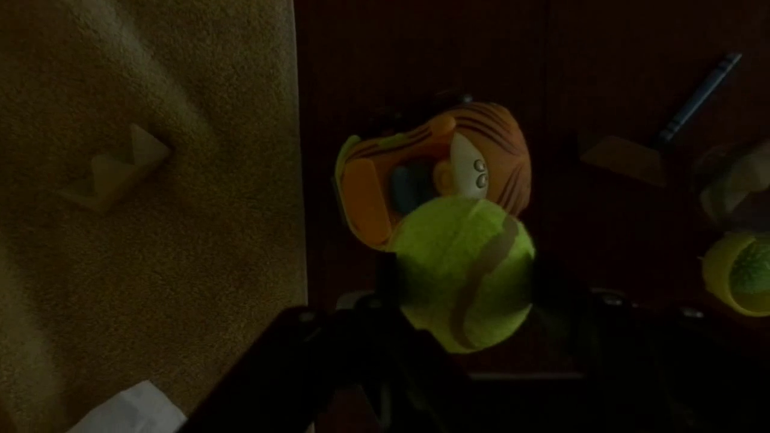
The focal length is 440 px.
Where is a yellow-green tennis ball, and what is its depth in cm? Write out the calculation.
Position in the image: (461, 244)
Edges: (450, 197), (482, 348)
Span in the image = sqrt((482 - 450)^2 + (348 - 197)^2) = 154 px
Real span ≈ 6.0 cm
Depth = focal length * real span / span in the image = 440 * 6.0 / 154 = 17.1 cm
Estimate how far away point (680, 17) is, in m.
0.30
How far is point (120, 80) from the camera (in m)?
0.27
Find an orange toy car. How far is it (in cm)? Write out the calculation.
Position in the image: (461, 155)
Edges: (340, 198), (527, 149)
Span in the image = sqrt((527 - 340)^2 + (198 - 149)^2) = 193 px
Real span ≈ 11.3 cm
Depth = focal length * real span / span in the image = 440 * 11.3 / 193 = 25.8 cm
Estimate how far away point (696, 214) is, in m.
0.32
